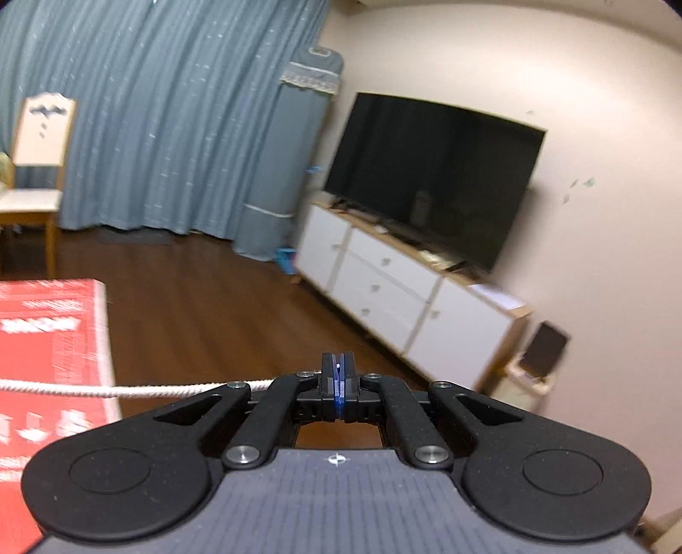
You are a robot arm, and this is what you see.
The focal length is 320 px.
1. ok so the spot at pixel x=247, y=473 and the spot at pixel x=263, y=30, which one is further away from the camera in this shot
The spot at pixel x=263, y=30 is the more distant one.
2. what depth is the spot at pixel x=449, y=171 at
Somewhere near 1.44 metres.
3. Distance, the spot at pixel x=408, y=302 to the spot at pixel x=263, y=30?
Just about 2.29 metres.
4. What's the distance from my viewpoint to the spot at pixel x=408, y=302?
Roughly 1.52 metres from the viewpoint.
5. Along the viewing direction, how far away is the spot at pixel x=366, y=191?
Depth: 1.82 metres.
